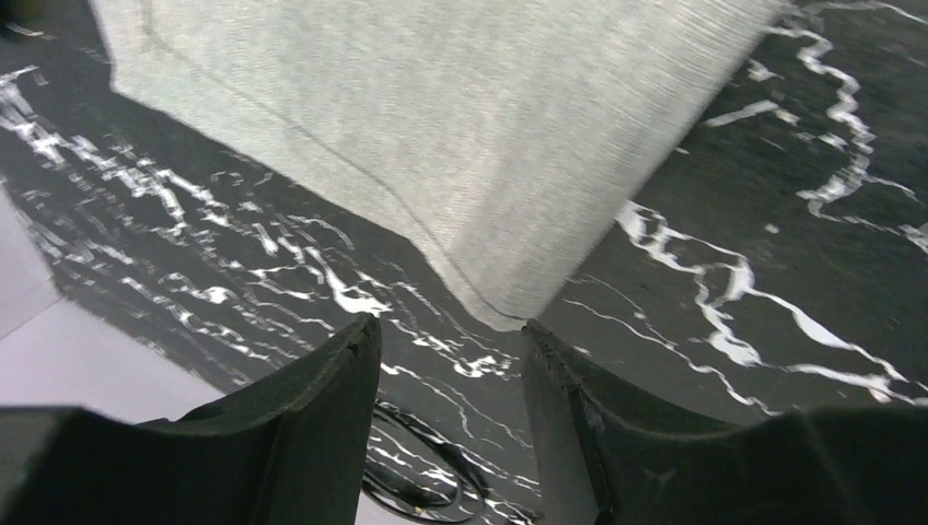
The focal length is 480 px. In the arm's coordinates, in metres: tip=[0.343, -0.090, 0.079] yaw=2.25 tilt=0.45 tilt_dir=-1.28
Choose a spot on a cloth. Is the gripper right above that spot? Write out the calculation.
Cloth: pixel (478, 119)
Where the gripper would land: (513, 216)
Gap right in the picture ≈ -0.016 m
Gap up in the picture ≈ 0.039 m
Picture right, in the arm's axes = (cos(yaw), sin(yaw)) = (cos(2.25), sin(2.25)) = (-0.628, 0.778)
Picture up, in the arm's axes = (-sin(yaw), cos(yaw)) = (-0.778, -0.628)
Move = gap right × picture right + gap up × picture up = -0.016 × (-0.628, 0.778) + 0.039 × (-0.778, -0.628) = (-0.020, -0.037) m
Target = tip + move = (0.343, -0.090) + (-0.020, -0.037) = (0.323, -0.127) m
Length of the move = √((-0.020)² + (-0.037)²) = 0.042 m
Lined up (within 0.02 m)? 0.042 ≥ 0.02, so no
